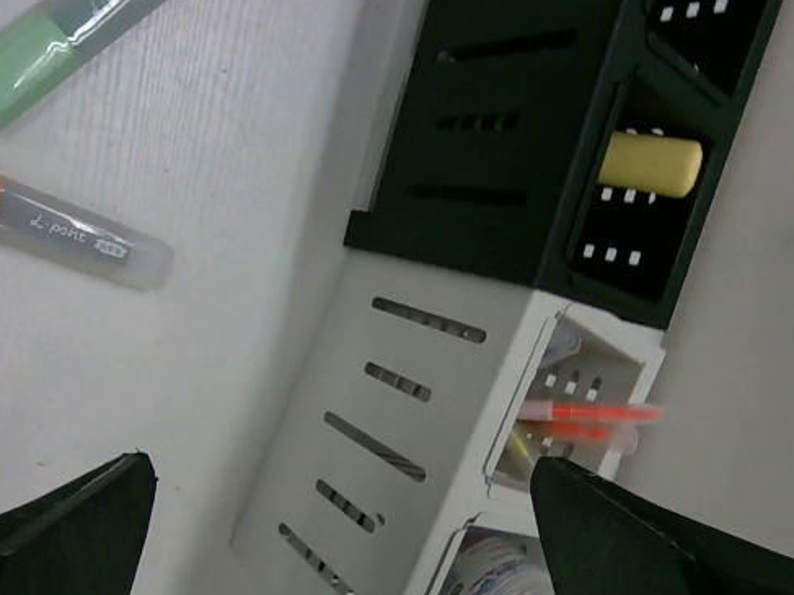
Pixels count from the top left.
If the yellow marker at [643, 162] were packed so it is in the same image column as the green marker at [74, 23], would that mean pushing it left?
Yes
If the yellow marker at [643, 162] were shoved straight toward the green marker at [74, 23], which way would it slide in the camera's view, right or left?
Left
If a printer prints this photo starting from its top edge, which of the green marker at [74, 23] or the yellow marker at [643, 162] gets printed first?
The green marker
